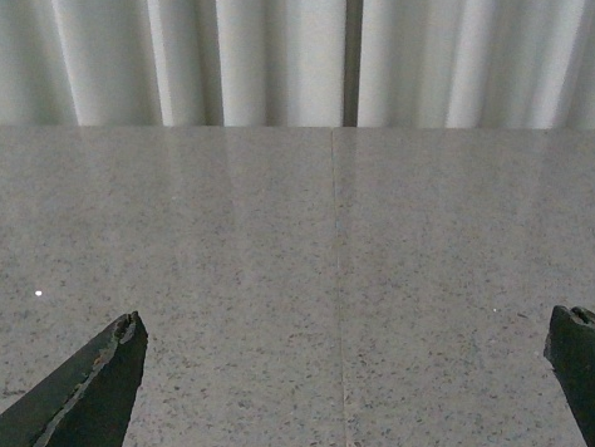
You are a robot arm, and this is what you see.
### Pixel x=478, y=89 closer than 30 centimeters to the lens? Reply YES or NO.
NO

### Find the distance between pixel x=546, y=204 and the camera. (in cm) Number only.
47.7

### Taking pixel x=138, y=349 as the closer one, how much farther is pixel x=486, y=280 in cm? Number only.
27.9

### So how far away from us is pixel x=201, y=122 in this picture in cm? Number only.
69.4

